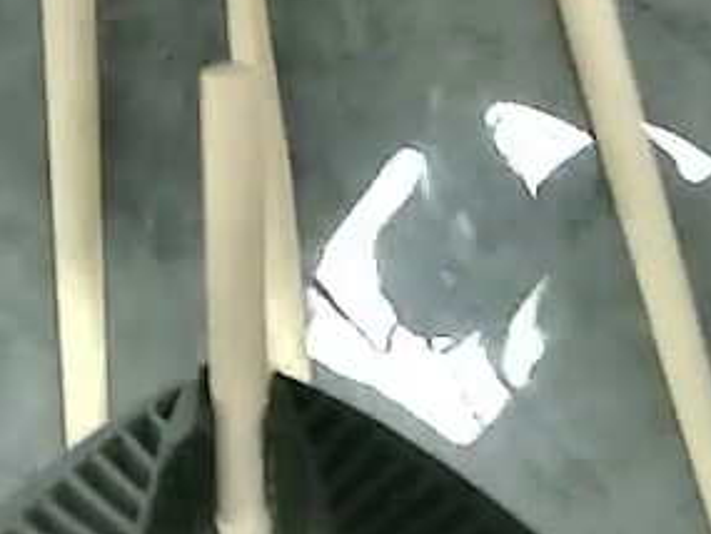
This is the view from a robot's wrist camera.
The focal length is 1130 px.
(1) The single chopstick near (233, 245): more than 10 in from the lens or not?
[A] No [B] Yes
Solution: [A]
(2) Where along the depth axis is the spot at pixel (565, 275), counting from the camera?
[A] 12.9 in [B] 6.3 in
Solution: [B]
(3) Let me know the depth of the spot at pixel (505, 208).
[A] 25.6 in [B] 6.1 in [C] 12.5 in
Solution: [B]
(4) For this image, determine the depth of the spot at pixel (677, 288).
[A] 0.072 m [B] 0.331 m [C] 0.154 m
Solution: [C]
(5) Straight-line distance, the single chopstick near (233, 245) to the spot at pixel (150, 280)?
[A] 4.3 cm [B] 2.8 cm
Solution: [A]
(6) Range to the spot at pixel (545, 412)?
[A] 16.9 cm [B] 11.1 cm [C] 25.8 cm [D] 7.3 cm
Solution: [A]
